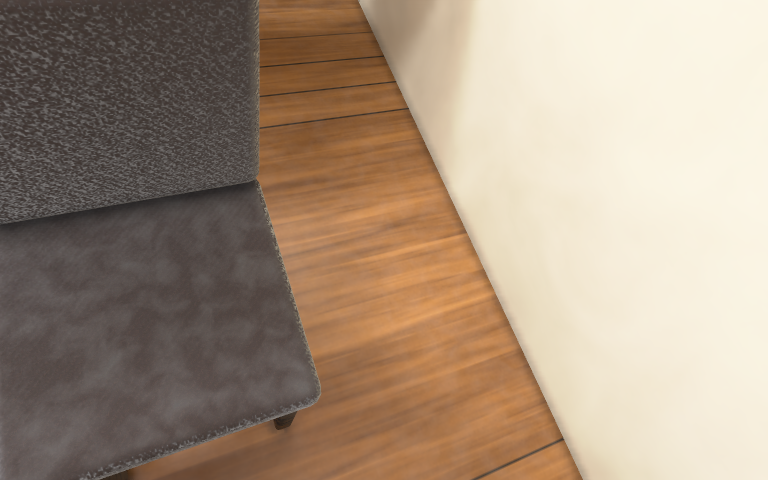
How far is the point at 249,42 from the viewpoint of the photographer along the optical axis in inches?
23.51

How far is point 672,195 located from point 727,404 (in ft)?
1.25

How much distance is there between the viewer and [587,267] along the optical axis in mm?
1085

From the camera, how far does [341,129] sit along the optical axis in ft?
5.29

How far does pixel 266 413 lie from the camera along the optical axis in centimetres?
71.8

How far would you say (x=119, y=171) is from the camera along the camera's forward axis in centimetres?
71.9

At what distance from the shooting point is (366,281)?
138.3cm

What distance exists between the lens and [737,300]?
790mm

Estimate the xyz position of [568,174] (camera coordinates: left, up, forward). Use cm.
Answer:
(-41.5, 14.7, 107.7)

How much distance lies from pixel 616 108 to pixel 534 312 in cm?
59.1

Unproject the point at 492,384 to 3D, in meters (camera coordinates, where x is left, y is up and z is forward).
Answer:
(-0.301, -0.401, 1.328)

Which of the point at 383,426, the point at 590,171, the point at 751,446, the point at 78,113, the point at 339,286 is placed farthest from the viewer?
the point at 339,286

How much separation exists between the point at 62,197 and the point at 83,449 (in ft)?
1.20

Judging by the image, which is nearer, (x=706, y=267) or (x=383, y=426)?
(x=706, y=267)

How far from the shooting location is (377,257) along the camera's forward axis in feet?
4.68

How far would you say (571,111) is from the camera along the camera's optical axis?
1.03 meters

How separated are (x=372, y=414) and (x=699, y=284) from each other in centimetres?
78.6

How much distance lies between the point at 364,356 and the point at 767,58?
1.02 metres

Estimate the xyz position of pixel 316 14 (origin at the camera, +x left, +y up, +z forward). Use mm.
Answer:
(259, 867, 1840)

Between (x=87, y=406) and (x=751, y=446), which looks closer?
(x=87, y=406)

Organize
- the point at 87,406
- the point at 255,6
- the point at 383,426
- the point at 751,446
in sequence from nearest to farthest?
the point at 255,6 < the point at 87,406 < the point at 751,446 < the point at 383,426

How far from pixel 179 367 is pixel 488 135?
0.97 meters

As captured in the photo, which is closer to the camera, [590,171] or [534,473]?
[590,171]
